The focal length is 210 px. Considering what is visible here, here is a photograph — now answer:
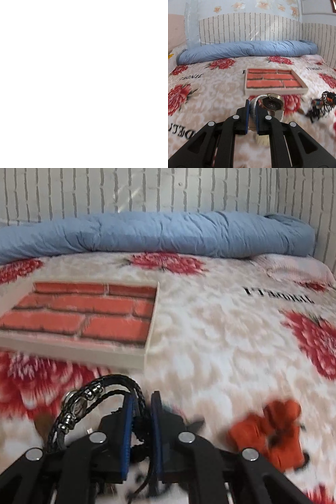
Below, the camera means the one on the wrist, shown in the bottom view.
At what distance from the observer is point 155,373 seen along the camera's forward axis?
278 mm

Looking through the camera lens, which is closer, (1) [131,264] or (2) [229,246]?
(1) [131,264]

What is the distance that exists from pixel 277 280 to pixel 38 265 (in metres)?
0.899

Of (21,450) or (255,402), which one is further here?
(255,402)

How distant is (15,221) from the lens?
92.2 cm

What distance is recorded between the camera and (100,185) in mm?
926

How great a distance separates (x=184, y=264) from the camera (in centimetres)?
68.0

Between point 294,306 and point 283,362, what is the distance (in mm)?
298

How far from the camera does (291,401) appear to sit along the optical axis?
174mm

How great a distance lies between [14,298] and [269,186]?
4.972 feet

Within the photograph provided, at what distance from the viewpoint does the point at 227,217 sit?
2.644ft

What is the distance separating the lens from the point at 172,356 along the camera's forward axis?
303 mm

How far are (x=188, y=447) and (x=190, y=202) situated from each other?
1.301 metres

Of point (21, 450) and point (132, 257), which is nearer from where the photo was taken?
point (21, 450)

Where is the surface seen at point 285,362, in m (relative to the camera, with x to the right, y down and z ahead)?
(0.198, 0.042, 0.308)

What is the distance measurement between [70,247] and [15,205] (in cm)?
73.7

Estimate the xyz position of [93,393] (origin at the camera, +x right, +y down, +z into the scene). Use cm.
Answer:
(-4.8, 3.7, 12.6)

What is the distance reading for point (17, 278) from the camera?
542 millimetres

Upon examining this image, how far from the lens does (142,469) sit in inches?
6.62

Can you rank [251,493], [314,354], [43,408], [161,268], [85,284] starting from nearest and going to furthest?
[251,493] → [43,408] → [314,354] → [85,284] → [161,268]

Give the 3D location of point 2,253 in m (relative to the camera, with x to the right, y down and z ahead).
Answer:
(-0.718, -0.386, 0.655)

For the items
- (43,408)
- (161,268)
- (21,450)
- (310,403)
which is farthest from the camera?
(161,268)

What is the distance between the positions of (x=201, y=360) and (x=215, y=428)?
110mm
